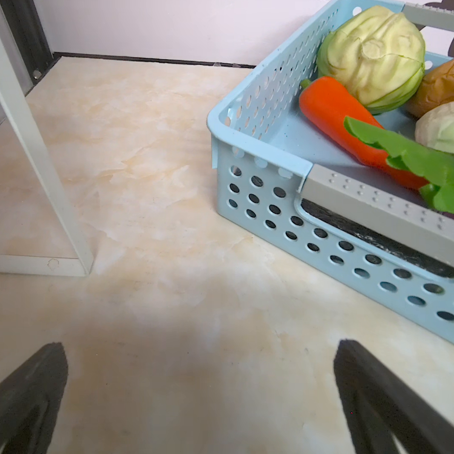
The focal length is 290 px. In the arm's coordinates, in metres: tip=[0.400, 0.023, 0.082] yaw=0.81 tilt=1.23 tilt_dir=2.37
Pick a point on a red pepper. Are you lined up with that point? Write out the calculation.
Red pepper: pixel (328, 103)
Going straight down, the gripper lands at: (194, 407)
Error right in the picture ≈ 0.123 m
Error up in the picture ≈ 0.207 m
Picture right, in the arm's axes = (cos(yaw), sin(yaw)) = (cos(0.81), sin(0.81)) = (0.689, 0.724)
Picture up, in the arm's axes = (-sin(yaw), cos(yaw)) = (-0.724, 0.689)
Move = error right · picture right + error up · picture up = 0.123 · (0.689, 0.724) + 0.207 · (-0.724, 0.689) = (-0.065, 0.232) m
New position = tip + move = (0.400, 0.023) + (-0.065, 0.232) = (0.335, 0.255) m
Length of the move = √((-0.065)² + 0.232²) = 0.241 m
Lined up (within 0.02 m)? 0.241 ≥ 0.02, so no
